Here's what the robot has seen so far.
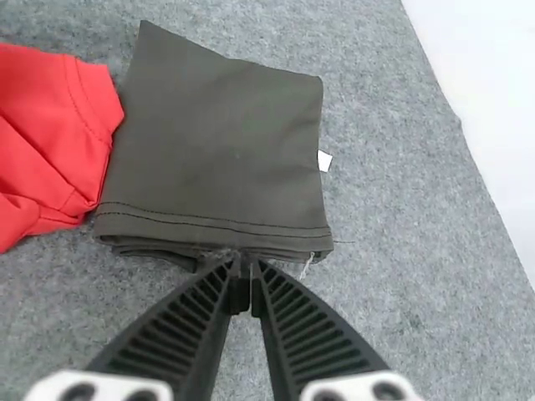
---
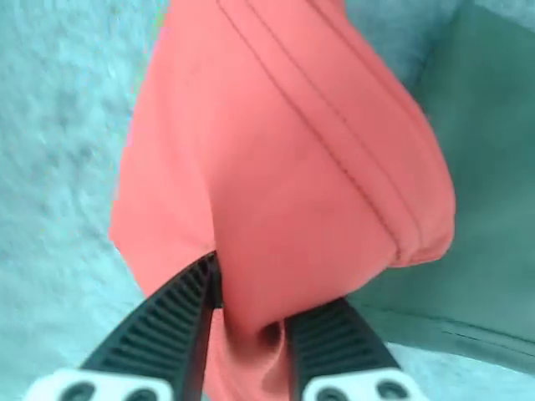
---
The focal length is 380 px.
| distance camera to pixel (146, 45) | 19 cm |
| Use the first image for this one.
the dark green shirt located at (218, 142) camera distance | 26 cm |
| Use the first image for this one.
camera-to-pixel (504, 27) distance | 41 cm |
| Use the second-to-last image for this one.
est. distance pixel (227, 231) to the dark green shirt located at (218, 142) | 7 cm |
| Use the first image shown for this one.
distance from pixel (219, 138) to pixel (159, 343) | 19 cm |
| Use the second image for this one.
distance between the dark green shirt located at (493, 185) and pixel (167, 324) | 17 cm |
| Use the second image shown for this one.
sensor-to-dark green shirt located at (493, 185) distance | 19 cm |
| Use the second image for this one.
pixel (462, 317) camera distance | 21 cm |
